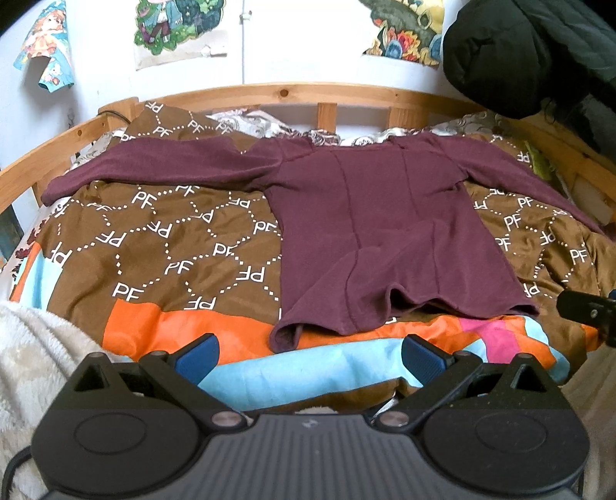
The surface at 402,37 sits 55.9 cm from the camera.
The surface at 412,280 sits 32.4 cm from the camera.
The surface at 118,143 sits 35.6 cm from the camera.
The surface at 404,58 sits 59.9 cm from the camera.
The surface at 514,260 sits 34.8 cm from the camera.
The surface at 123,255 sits 27.0 cm from the camera.
